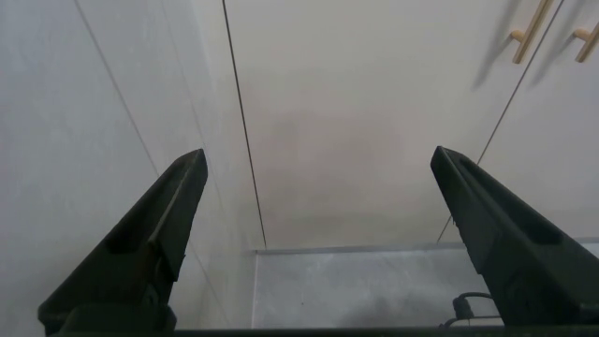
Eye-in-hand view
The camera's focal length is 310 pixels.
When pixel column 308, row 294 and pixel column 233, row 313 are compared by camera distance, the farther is pixel column 308, row 294.
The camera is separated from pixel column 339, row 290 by 29.3 inches.
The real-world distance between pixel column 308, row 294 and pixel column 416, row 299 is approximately 10.4 inches.
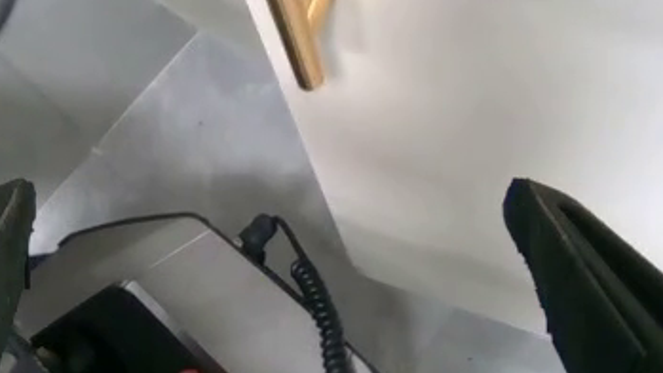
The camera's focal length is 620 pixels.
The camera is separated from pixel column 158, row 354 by 28.8 inches.
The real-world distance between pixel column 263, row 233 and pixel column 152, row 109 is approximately 12.3 inches.
